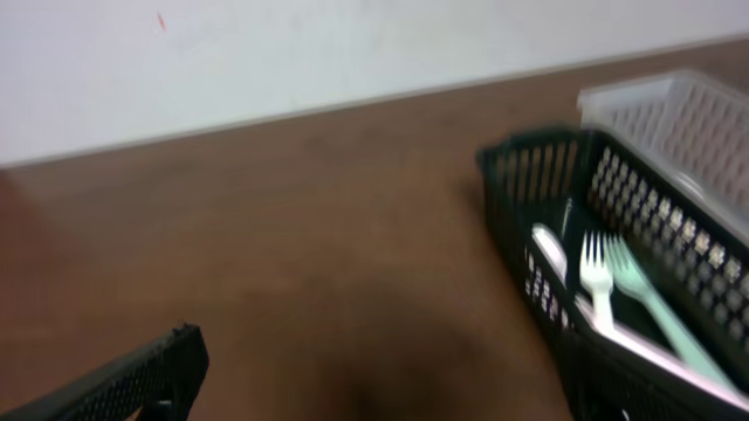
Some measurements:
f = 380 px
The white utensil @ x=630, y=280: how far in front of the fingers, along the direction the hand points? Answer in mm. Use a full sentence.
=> In the gripper's forward direction, the gap from the tips to the white utensil @ x=630, y=280 measures 188 mm.
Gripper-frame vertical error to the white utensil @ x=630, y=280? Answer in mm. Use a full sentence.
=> The gripper's vertical error to the white utensil @ x=630, y=280, expressed in its own frame, is 119 mm down.
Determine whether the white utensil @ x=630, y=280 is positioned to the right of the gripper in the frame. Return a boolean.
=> true
